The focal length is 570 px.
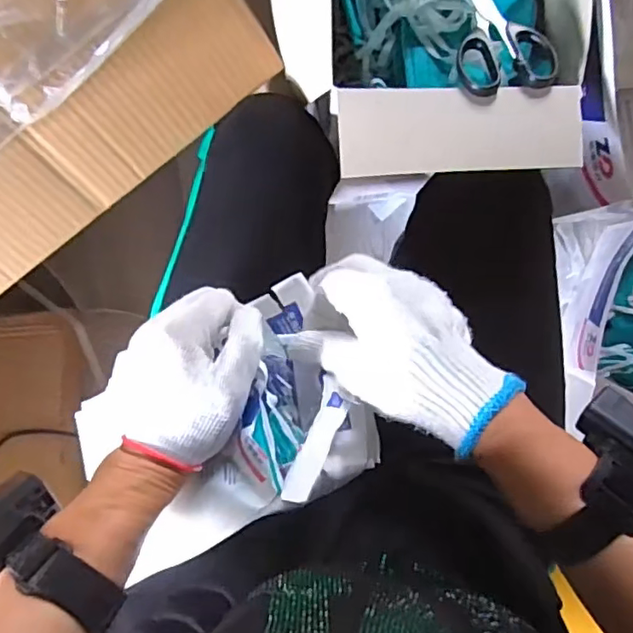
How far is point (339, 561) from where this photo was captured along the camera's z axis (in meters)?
0.347

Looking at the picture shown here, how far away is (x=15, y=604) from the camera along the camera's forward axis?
0.294 metres

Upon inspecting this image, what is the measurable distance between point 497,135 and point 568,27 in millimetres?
138

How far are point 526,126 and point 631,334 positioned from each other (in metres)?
0.575

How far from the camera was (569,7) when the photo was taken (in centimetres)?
45.9

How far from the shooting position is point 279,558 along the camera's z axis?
0.352 meters

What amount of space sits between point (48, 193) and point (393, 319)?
31.5 centimetres

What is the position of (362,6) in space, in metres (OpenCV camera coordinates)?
(0.041, -0.266, 0.493)

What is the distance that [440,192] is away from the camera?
530mm

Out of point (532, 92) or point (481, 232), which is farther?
point (481, 232)

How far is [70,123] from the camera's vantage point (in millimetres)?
455

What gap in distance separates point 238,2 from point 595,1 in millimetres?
276

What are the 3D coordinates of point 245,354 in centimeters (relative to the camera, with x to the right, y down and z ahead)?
(-4.2, 2.4, 35.0)

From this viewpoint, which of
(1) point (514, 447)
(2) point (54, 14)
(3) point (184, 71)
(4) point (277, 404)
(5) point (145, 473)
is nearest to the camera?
(1) point (514, 447)

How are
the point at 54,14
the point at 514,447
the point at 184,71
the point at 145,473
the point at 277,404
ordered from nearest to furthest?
1. the point at 514,447
2. the point at 145,473
3. the point at 277,404
4. the point at 54,14
5. the point at 184,71

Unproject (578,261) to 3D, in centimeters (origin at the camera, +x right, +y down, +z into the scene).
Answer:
(46.6, -9.8, 98.4)

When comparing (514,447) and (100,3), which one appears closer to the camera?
(514,447)

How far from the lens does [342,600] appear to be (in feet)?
0.867

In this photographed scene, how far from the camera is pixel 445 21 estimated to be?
487 millimetres

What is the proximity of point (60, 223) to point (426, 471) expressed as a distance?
362 millimetres

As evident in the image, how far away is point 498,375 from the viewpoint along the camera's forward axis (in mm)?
335

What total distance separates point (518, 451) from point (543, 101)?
0.886 feet

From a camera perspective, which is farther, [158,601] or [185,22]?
[185,22]
